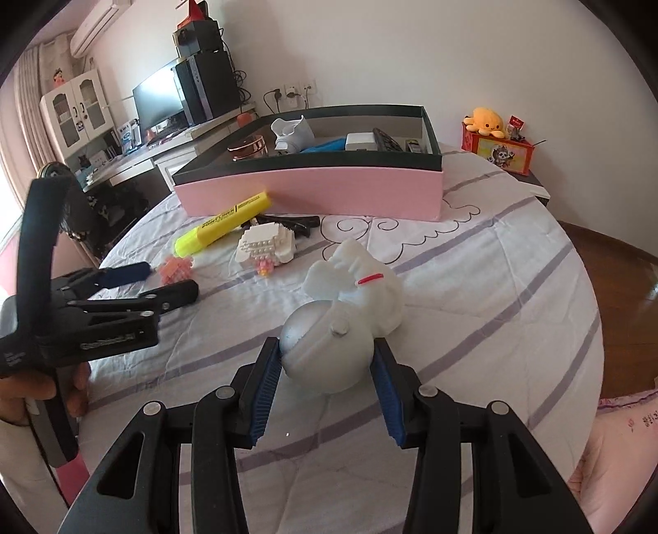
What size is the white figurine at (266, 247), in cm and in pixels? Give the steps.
Real size ≈ 3.7 cm
Edge pixels: (257, 270), (277, 223)
Size in pixels = √((277 − 257)² + (270 − 223)²) = 51 px
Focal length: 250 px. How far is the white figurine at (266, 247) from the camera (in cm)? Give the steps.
Depth = focal length × real size / size in pixels = 250 × 3.7 / 51 = 18.1 cm
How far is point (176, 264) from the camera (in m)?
0.184
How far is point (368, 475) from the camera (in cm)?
8.6
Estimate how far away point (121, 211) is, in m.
1.335
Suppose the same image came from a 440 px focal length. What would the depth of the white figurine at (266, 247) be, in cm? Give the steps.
Depth = focal length × real size / size in pixels = 440 × 3.7 / 51 = 31.9 cm
